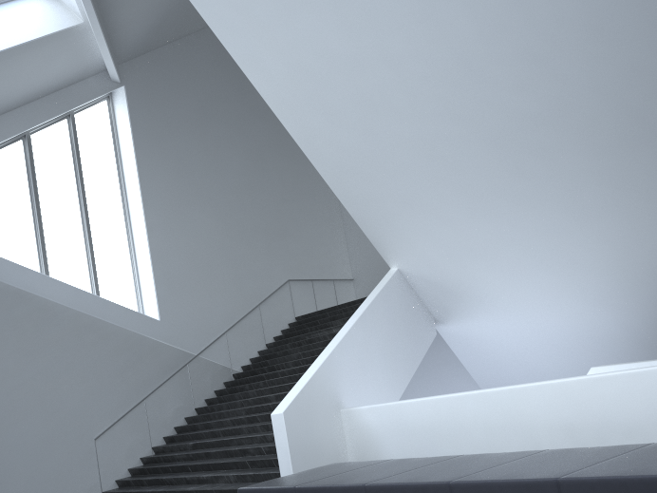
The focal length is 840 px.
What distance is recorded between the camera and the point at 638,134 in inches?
423

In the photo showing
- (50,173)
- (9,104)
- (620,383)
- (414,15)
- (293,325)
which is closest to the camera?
(620,383)

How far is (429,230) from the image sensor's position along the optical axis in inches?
624

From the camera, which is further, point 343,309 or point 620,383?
point 343,309

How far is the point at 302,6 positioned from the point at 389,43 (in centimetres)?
138

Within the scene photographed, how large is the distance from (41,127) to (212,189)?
16.0 feet

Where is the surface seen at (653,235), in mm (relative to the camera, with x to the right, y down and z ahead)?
(4853, -172, 12378)

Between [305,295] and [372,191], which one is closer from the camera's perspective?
[372,191]

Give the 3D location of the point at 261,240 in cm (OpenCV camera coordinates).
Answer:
(-188, -16, 2393)

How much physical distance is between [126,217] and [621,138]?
1320cm

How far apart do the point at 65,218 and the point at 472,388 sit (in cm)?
1172

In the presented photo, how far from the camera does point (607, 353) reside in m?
16.5

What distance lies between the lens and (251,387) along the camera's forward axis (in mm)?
19770

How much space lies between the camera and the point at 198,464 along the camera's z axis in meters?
16.0

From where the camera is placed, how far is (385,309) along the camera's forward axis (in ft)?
55.7

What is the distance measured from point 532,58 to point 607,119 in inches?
50.5

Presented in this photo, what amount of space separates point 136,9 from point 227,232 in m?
6.20

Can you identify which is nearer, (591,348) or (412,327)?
(591,348)

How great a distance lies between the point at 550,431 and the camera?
10888mm

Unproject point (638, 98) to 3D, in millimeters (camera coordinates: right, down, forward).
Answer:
(3791, -1811, 10200)

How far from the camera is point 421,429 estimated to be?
41.9 feet

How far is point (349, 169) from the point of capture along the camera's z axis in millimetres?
15423

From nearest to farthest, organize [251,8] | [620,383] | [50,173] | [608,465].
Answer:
1. [608,465]
2. [620,383]
3. [251,8]
4. [50,173]
